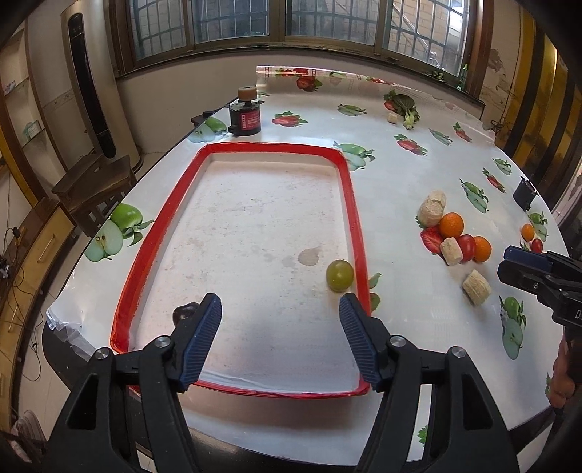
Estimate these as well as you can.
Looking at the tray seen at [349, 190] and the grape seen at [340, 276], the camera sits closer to the grape.
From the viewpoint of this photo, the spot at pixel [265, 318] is 0.182 meters away.
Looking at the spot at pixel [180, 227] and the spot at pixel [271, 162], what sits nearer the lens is the spot at pixel [180, 227].
